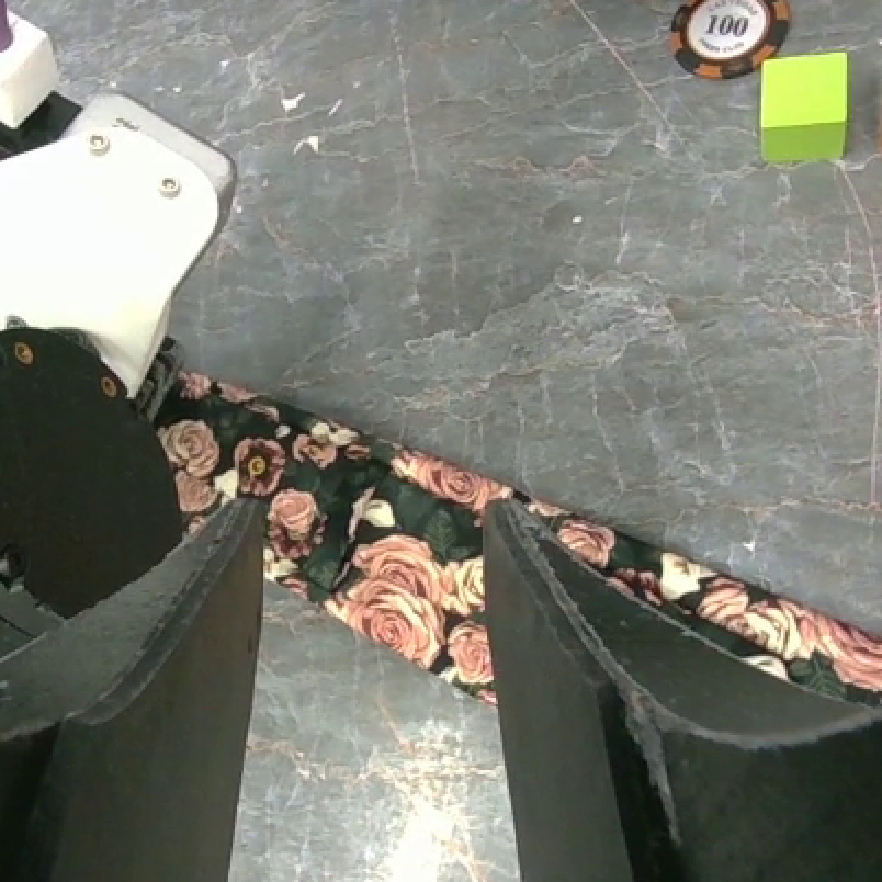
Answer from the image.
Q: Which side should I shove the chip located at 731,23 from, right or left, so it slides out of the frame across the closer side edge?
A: Left
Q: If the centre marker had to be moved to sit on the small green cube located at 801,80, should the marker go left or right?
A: Right
